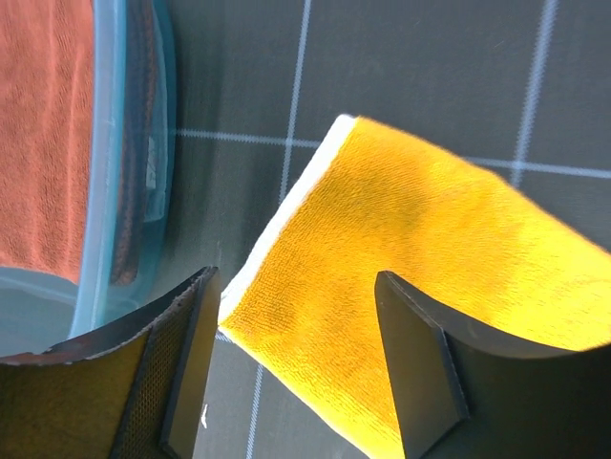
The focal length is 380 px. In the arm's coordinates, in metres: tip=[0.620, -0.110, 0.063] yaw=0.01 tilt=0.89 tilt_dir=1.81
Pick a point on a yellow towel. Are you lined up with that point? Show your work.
Yellow towel: pixel (383, 200)
Spot straight below the gripper: (305, 273)
Gap right in the picture ≈ 0.032 m
Gap up in the picture ≈ 0.032 m
Picture right, in the arm's axes = (cos(yaw), sin(yaw)) = (cos(0.01), sin(0.01)) = (1.000, 0.010)
Picture up, in the arm's axes = (-sin(yaw), cos(yaw)) = (-0.010, 1.000)
Move = gap right × picture right + gap up × picture up = 0.032 × (1.000, 0.010) + 0.032 × (-0.010, 1.000) = (0.032, 0.032) m
New position = tip + move = (0.620, -0.110) + (0.032, 0.032) = (0.652, -0.078) m
Distance to move = √(0.032² + 0.032²) = 0.045 m
Lined up (within 0.02 m)? 0.045 ≥ 0.02, so no
